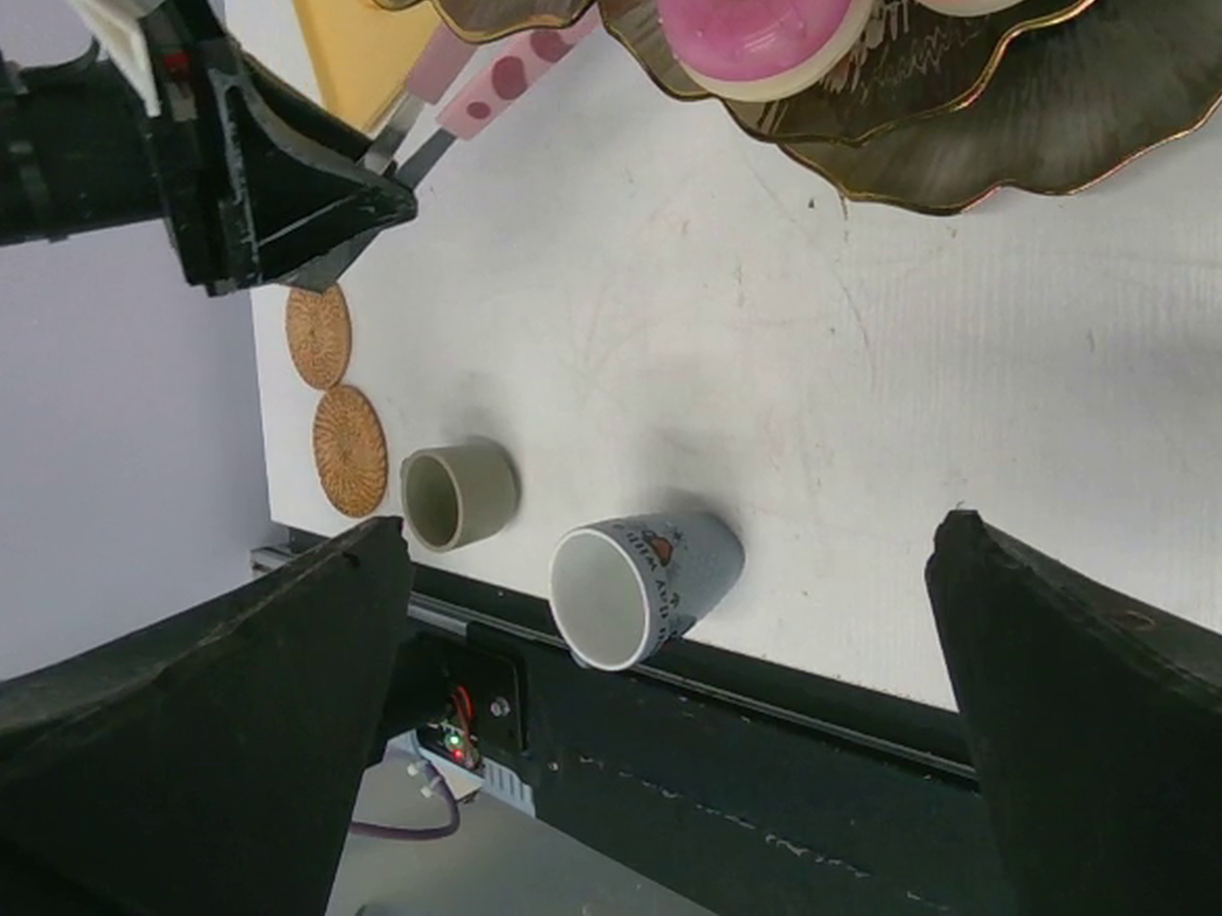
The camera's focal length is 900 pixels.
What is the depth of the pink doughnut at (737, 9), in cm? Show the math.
Real size ~ 6.2 cm
Edge pixels: (658, 9), (871, 9)
Apparent size = 871 - 658 = 213 px
Depth = focal length * real size / apparent size = 900 * 6.2 / 213 = 26.2 cm
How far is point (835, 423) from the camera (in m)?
0.428
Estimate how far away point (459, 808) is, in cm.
69.3
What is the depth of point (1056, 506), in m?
0.366
